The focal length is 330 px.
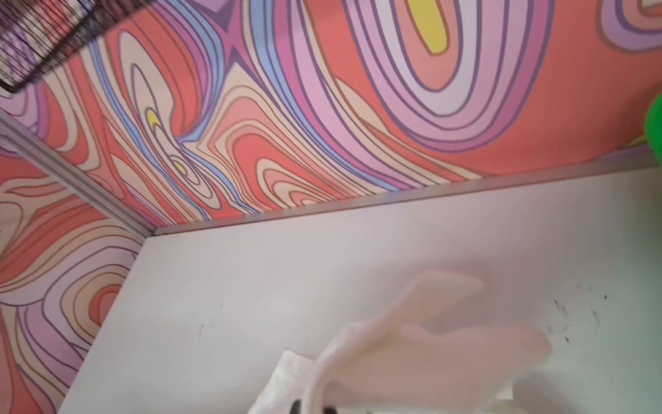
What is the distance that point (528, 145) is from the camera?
438 millimetres

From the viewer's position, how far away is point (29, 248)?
60.0cm

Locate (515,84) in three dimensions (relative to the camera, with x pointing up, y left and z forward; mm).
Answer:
(126, -204, 389)

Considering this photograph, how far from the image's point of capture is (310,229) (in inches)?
21.77

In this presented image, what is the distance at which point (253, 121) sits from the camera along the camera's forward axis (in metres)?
0.50

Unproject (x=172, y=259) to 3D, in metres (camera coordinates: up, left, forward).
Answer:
(-0.109, 0.347, 0.678)

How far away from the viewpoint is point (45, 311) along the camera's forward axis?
1.989ft

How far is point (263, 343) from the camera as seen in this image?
0.46 meters

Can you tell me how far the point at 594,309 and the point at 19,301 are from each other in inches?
35.13

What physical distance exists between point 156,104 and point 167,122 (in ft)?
0.11

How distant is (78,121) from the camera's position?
22.60 inches

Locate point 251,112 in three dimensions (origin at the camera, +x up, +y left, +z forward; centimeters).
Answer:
(13.1, 12.2, 49.1)

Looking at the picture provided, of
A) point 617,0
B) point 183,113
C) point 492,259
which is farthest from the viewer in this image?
point 183,113

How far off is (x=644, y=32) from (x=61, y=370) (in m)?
1.01

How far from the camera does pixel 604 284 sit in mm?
335

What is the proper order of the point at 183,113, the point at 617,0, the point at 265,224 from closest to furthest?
1. the point at 617,0
2. the point at 183,113
3. the point at 265,224

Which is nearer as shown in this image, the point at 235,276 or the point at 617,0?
the point at 617,0

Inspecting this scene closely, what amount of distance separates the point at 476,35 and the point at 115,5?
416 mm

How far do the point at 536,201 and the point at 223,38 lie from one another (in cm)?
43.1

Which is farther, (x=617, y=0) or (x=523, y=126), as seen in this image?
(x=523, y=126)

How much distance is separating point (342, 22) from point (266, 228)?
0.35 m

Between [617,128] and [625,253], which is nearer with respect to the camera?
[625,253]

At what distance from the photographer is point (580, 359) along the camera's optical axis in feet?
1.00
